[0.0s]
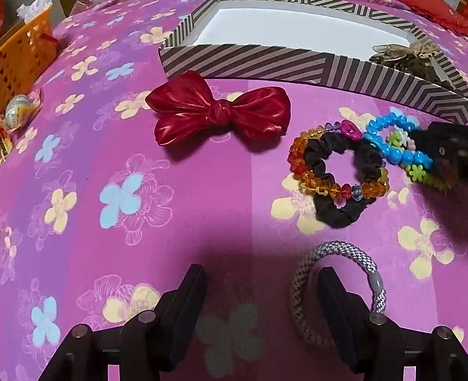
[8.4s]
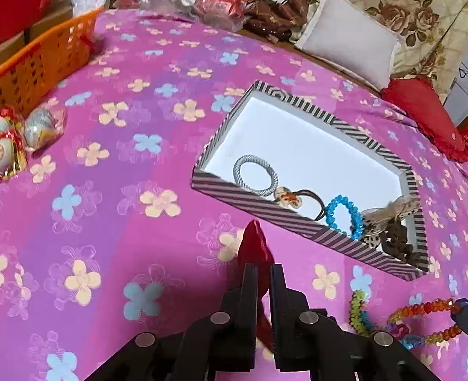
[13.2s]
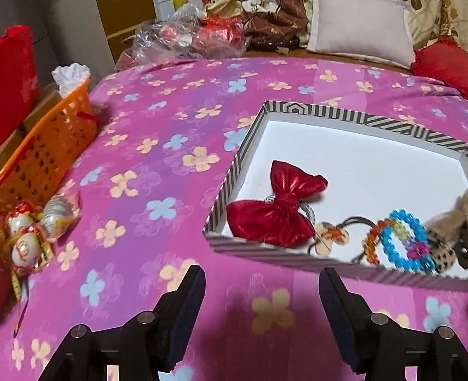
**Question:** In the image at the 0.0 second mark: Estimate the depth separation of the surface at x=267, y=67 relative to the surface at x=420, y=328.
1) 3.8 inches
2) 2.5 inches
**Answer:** 1

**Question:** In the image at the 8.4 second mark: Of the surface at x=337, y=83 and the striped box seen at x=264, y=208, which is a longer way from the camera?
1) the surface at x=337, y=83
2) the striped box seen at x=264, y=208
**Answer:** 1

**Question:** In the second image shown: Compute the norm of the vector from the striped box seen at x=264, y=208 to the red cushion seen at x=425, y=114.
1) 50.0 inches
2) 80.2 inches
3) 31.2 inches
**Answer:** 3

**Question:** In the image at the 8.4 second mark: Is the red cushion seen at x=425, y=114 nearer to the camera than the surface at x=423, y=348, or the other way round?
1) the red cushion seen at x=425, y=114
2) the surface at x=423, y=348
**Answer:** 2

